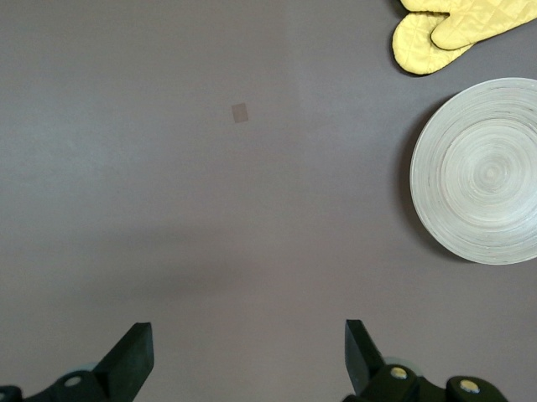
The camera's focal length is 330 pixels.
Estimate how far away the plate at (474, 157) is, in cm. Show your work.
True size ≈ 28.5 cm
Edge pixels: (473, 86), (473, 260)
Size in the image = 260 - 86 = 174 px
Depth = focal length · true size / size in the image = 330 · 28.5 / 174 = 54.1 cm
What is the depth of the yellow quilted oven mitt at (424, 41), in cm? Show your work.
True size ≈ 10.0 cm
Edge pixels: (405, 17), (444, 66)
Size in the image = √((444 - 405)² + (66 - 17)²) = 63 px
Depth = focal length · true size / size in the image = 330 · 10.0 / 63 = 52.4 cm
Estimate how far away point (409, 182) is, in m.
0.56
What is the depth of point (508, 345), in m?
0.59
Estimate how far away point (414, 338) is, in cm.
59.1
